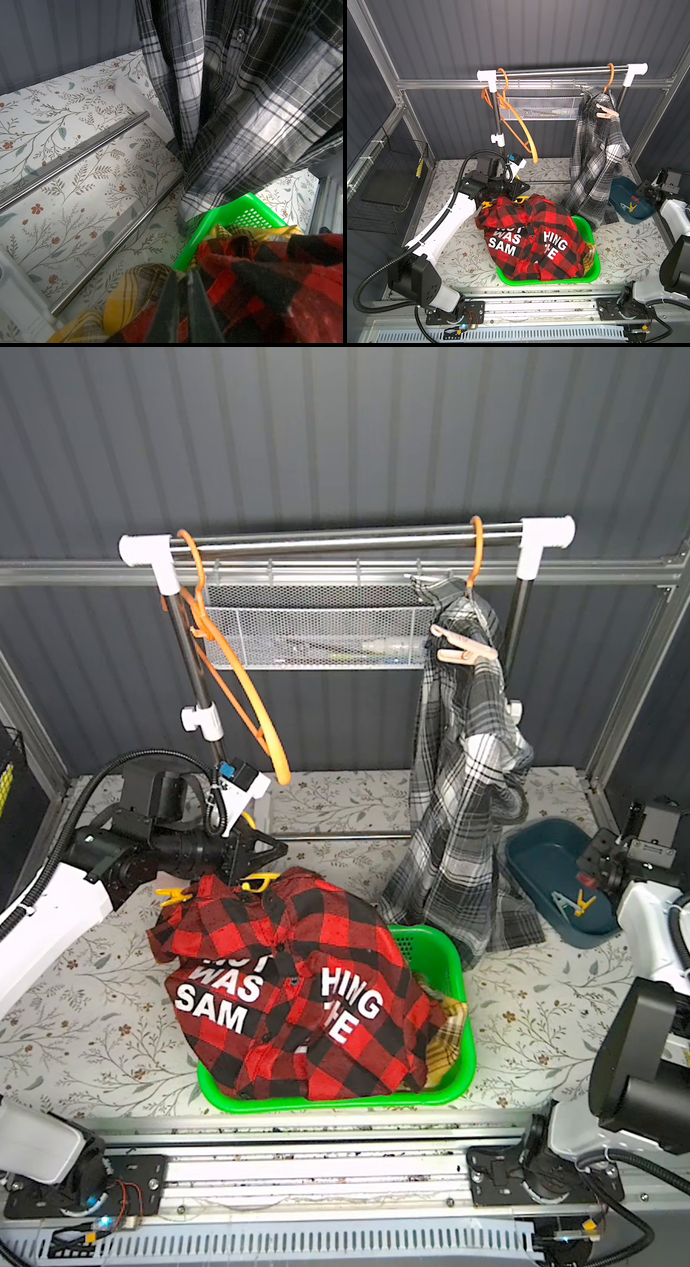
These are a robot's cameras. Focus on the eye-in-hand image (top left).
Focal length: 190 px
Q1. Would a 6 in advance of the TCP along its approach vector fall short of the yellow plaid shirt at 133,285? (yes/no)
A1. No

Q2. What move in the plane normal to the approach direction makes the tool tip face the yellow plaid shirt at 133,285 head-on?
A2. Left by 2.2 in, then down by 4.9 in

